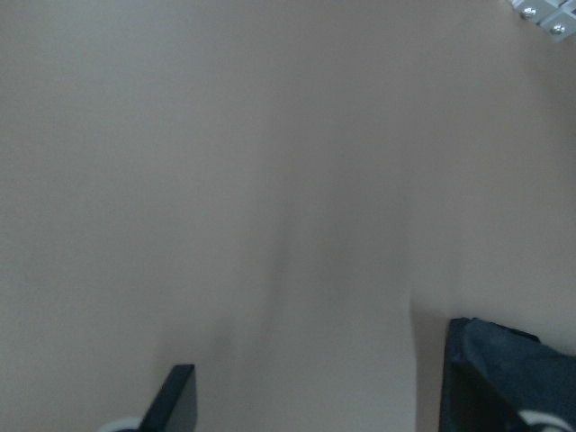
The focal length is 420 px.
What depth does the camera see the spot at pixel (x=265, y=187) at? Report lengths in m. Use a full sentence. From where the picture was taken, the spot at pixel (x=265, y=187) is about 0.229 m away.
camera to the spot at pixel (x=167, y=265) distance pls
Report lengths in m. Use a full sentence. Looking through the camera, the spot at pixel (x=167, y=265) is about 0.203 m away.
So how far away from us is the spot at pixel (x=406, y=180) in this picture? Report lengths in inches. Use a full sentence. The spot at pixel (x=406, y=180) is at a depth of 10.4 in.
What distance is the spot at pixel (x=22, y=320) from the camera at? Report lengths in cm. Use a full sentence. The camera is separated from the spot at pixel (x=22, y=320) by 17.8 cm.
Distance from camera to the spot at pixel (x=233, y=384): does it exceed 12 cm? yes
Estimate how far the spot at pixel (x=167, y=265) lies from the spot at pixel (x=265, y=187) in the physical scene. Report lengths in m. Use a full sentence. The actual distance between the spot at pixel (x=265, y=187) and the spot at pixel (x=167, y=265) is close to 0.066 m.
